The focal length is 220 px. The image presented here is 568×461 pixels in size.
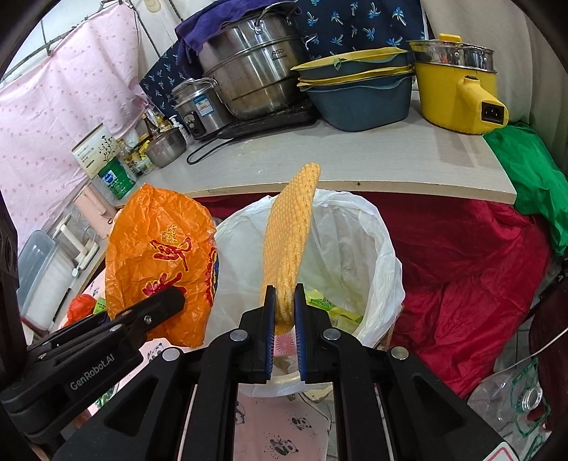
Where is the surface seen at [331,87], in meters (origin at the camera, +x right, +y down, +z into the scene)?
(0.074, -0.241, 0.285)

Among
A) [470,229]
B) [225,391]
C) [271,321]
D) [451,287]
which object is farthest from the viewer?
[451,287]

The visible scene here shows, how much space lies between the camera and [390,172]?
9.53 inches

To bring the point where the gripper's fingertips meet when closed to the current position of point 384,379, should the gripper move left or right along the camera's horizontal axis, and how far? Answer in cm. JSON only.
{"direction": "right", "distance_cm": 3.4}

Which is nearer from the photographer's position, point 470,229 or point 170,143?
point 470,229

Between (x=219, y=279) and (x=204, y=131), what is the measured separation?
61.4cm

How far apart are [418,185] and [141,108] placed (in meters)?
1.485

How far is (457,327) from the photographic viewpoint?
0.445 metres

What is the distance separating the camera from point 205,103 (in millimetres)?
617

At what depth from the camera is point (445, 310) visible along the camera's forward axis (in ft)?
1.580

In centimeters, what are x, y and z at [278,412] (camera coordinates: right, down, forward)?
(-0.9, 21.9, 21.2)

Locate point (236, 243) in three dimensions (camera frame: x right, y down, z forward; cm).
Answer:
(-7.5, 0.8, 32.9)

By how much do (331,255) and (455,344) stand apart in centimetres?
52.0

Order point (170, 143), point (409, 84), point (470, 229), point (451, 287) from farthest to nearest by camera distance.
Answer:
1. point (170, 143)
2. point (451, 287)
3. point (470, 229)
4. point (409, 84)

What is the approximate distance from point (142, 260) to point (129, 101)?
1.339m

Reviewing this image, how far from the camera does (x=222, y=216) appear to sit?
542 mm

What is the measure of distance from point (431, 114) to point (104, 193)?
1250 mm

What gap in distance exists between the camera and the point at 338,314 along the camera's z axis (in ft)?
1.077

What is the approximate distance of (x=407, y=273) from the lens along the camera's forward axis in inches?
19.68

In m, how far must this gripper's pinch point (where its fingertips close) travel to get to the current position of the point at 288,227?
0.044

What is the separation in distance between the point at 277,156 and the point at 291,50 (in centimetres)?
29.1

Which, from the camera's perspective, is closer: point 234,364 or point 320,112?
point 234,364

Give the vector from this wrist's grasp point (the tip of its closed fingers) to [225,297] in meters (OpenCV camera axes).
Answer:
(-0.090, 0.052, 0.184)

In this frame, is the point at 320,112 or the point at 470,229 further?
the point at 320,112

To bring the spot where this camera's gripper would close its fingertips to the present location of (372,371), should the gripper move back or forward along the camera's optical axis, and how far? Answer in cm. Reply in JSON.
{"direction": "back", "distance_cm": 6.5}

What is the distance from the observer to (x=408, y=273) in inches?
19.59

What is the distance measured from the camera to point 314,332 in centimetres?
8.3
